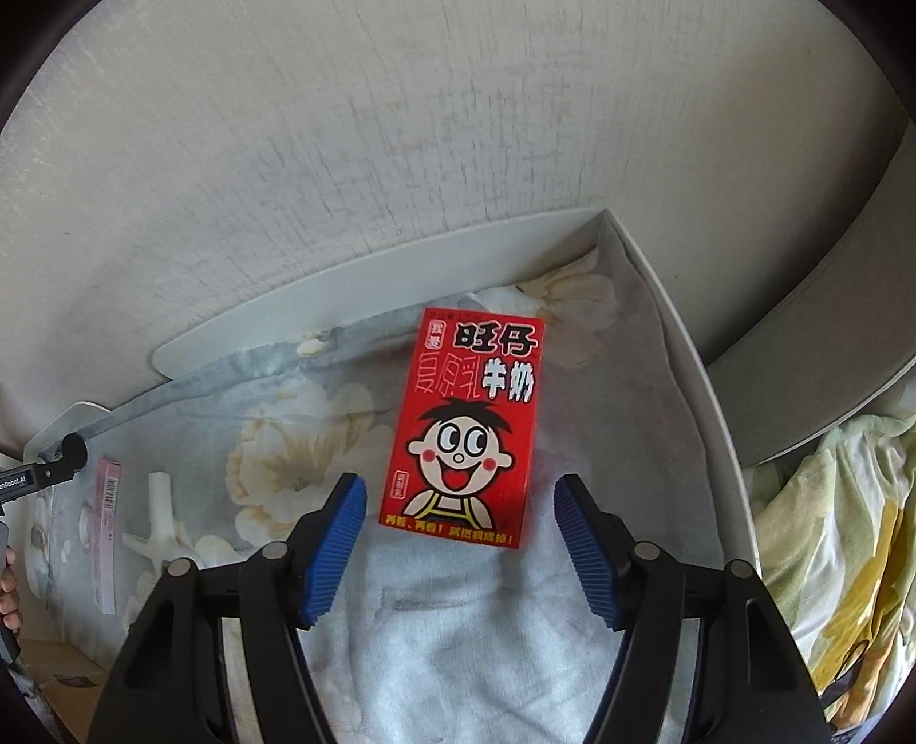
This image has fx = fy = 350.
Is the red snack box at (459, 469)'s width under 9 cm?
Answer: yes
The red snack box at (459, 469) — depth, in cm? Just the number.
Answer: 12.2
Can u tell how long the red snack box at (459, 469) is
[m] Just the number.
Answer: 0.086
